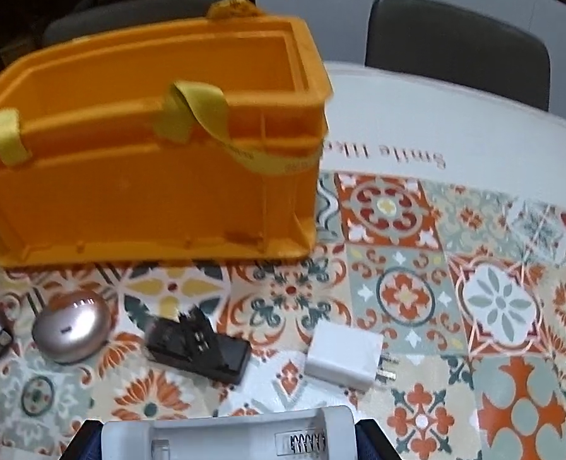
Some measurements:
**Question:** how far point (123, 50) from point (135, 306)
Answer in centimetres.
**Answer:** about 24.9 centimetres

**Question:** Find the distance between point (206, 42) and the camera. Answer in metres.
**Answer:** about 0.339 metres

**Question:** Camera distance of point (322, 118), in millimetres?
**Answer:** about 220 millimetres

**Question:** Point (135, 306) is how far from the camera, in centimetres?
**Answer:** about 28.0 centimetres

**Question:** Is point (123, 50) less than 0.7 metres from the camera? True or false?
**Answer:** true

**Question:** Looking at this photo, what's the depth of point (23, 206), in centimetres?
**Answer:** about 25.5 centimetres

